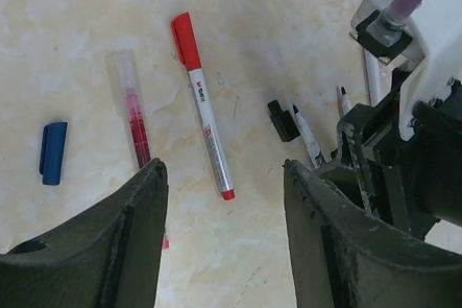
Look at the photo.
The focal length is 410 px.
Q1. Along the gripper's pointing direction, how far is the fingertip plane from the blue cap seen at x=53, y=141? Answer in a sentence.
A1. The forward offset of the blue cap seen at x=53, y=141 from the gripper's fingertips along the tool axis is 0.076 meters.

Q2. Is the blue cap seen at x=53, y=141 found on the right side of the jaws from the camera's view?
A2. No

